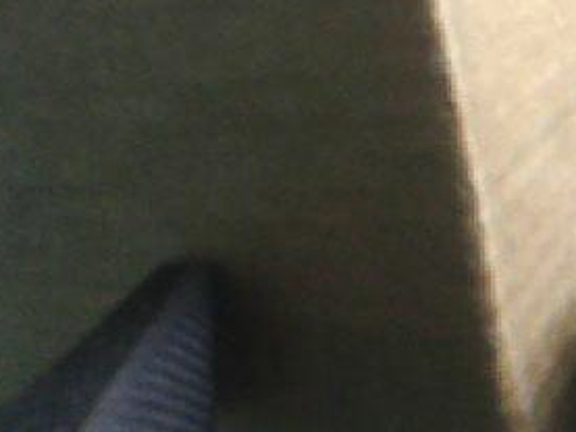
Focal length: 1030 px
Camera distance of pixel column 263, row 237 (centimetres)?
11.5 centimetres
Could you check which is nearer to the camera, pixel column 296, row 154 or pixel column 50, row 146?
pixel column 296, row 154
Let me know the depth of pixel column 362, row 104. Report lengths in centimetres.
10.1 centimetres
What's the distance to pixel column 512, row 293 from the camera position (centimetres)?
10.6 centimetres
